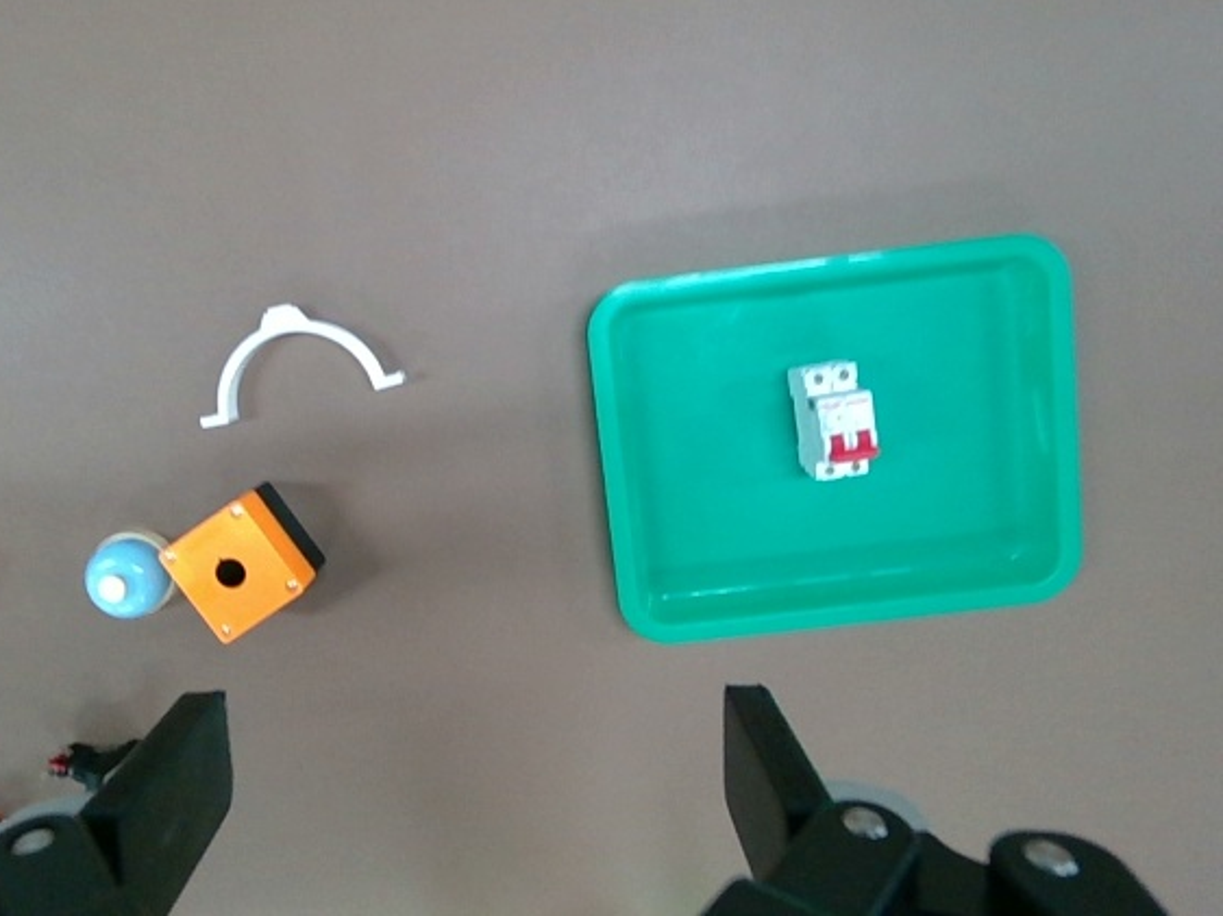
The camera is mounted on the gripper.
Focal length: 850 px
<question>Is the orange box at (249,562) slimmer than 150 mm?
A. No
B. Yes</question>
<answer>B.</answer>
<question>Please state how far the orange box at (249,562) has to travel left/right, up/down and forward/back, in directions relative to the camera, to get to the white curved clamp at (281,318).
A. 15 mm to the right, 169 mm down and 27 mm forward
B. 15 mm to the right, 169 mm up and 27 mm forward</question>
<answer>B.</answer>
